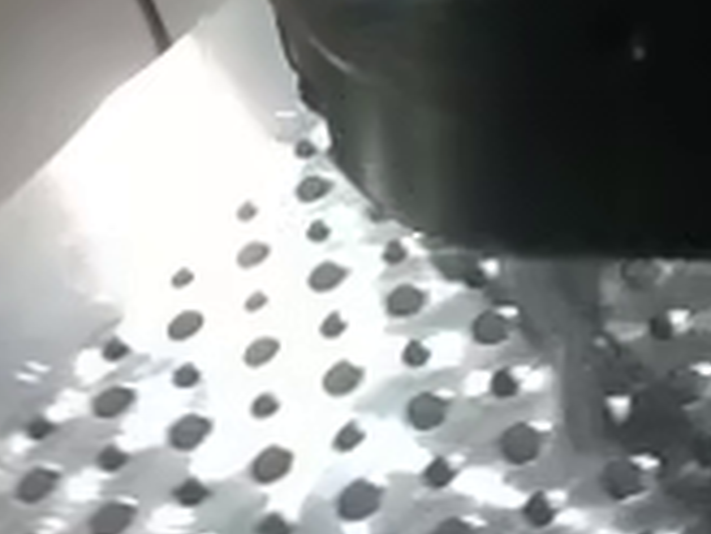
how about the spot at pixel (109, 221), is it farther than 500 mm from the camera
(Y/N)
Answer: N
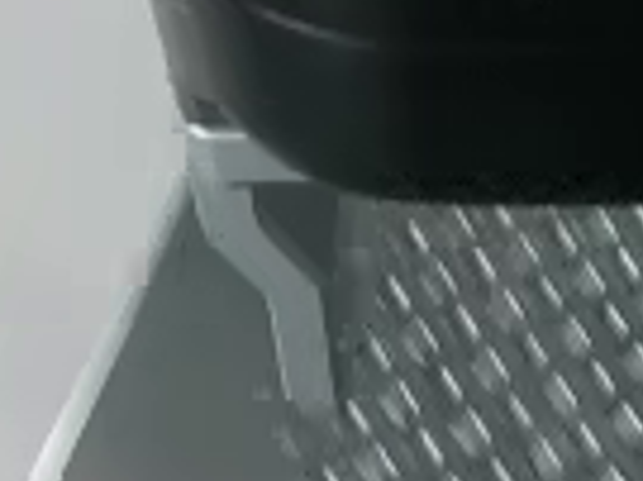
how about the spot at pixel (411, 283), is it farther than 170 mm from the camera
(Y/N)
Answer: Y
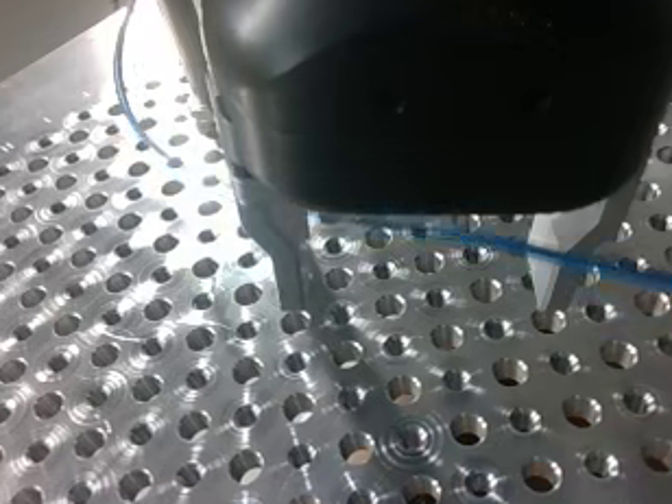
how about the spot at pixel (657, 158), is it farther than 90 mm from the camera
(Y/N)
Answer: Y
